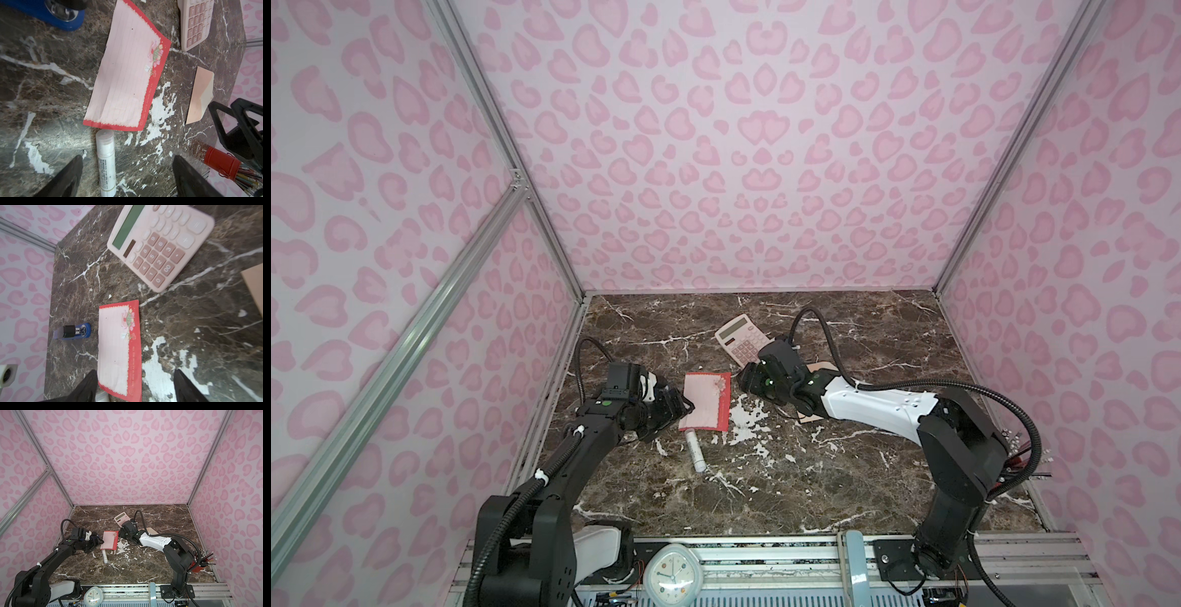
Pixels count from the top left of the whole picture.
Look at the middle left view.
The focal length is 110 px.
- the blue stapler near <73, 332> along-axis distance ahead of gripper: 147 millimeters
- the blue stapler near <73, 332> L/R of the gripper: left
